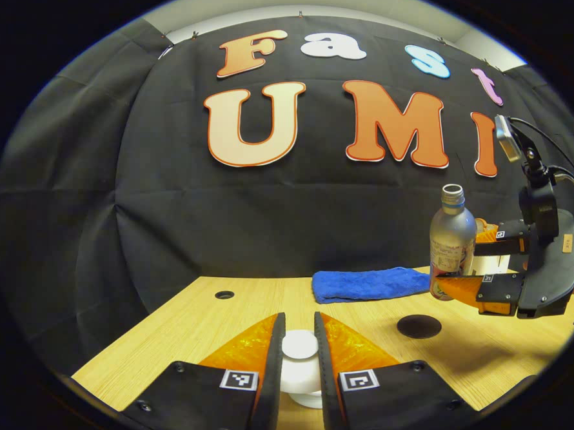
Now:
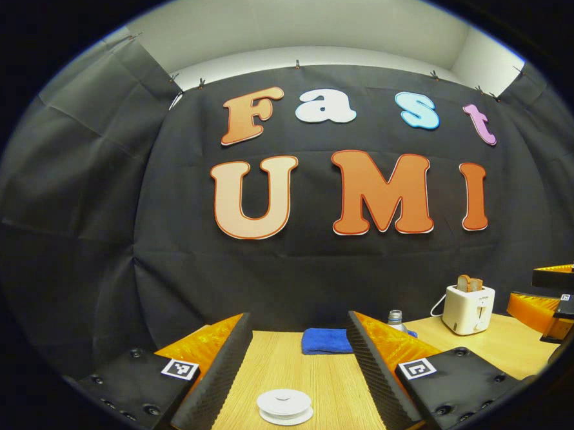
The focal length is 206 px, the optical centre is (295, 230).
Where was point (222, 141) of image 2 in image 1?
[218, 74]
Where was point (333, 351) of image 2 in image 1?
[352, 297]
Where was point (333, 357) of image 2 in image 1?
[352, 305]
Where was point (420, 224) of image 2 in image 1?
[435, 158]
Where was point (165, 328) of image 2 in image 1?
[154, 287]
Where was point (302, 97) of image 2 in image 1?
[308, 38]
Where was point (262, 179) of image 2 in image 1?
[265, 104]
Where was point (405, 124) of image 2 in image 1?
[417, 69]
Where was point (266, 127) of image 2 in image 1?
[268, 60]
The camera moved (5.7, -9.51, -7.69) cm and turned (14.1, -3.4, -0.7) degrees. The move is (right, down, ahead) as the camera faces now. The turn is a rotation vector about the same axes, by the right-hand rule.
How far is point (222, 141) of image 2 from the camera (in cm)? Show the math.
In image 1: (218, 74)
Lens distortion: too large to triangulate
Depth ~ 69.2 cm
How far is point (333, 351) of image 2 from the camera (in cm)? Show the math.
In image 1: (352, 297)
Lens distortion: too large to triangulate
Depth ~ 48.3 cm
